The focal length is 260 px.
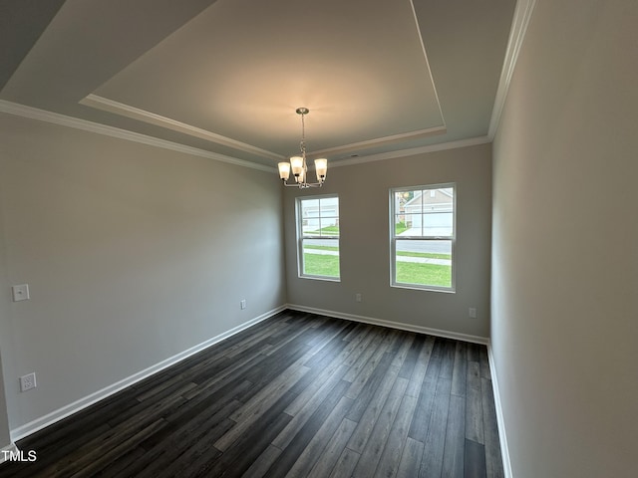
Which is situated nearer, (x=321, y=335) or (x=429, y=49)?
(x=429, y=49)

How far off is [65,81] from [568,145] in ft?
9.13

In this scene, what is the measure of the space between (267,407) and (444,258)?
285 cm

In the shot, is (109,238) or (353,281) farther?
(353,281)

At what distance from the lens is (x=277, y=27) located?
4.64ft

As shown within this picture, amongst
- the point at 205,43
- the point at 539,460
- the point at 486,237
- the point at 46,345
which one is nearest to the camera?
the point at 539,460

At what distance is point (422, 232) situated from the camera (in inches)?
147

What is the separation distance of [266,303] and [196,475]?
9.21 ft

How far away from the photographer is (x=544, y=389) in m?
1.01

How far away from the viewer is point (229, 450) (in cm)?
191

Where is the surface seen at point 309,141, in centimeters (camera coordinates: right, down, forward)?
(-12, -127, 337)

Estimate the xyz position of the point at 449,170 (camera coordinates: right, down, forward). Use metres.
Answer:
(1.72, -0.90, 3.41)

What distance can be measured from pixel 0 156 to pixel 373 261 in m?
4.00

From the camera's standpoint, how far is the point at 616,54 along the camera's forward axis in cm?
51

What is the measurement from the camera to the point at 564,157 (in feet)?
2.65

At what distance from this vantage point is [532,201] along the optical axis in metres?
1.19

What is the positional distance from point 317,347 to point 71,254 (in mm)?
2795

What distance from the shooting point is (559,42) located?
2.73 ft

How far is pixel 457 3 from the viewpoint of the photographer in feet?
3.96

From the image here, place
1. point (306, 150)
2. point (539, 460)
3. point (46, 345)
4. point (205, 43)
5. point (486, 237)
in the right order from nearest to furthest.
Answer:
point (539, 460)
point (205, 43)
point (46, 345)
point (486, 237)
point (306, 150)

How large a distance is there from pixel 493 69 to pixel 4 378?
13.8ft

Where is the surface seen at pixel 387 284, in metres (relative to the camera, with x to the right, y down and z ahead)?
(1.04, 0.69, 3.93)

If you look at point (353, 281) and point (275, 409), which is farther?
point (353, 281)
